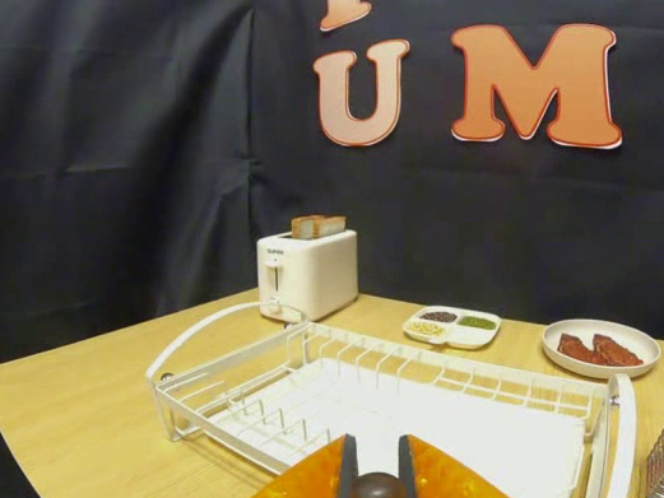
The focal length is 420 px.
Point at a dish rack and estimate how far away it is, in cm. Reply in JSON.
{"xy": [260, 392], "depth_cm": 44.2}
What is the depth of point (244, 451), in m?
0.292
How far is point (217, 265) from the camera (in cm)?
106.9
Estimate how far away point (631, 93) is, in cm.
58.9
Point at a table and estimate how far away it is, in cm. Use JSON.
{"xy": [82, 418], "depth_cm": 35.4}
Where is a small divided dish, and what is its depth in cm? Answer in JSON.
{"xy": [453, 326], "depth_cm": 65.2}
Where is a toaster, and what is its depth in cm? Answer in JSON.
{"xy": [307, 271], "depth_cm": 64.9}
